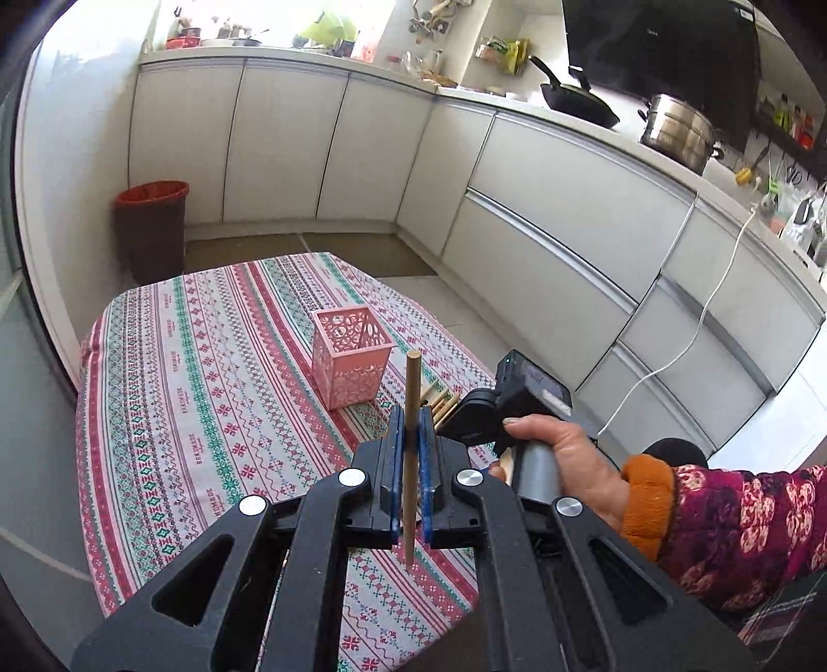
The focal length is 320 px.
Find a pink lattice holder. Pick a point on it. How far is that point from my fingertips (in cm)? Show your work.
Where the fingertips would meet: at (413, 422), depth ~ 13.1 cm
Pink lattice holder: at (349, 355), depth ~ 32.3 cm
Forward = object depth - fingertip depth = 32.3 - 13.1 = 19.2 cm
Right of the fingertips ~ -6.6 cm
Down from the fingertips ~ -1.8 cm
Straight-line distance = sqrt(forward**2 + right**2 + down**2) = sqrt(19.2**2 + (-6.6)**2 + (-1.8)**2) = 20.4 cm
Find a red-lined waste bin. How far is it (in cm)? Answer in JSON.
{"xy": [162, 218], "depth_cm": 66.6}
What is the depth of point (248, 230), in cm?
113.3
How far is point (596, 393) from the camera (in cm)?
79.1
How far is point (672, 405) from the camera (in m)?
0.59
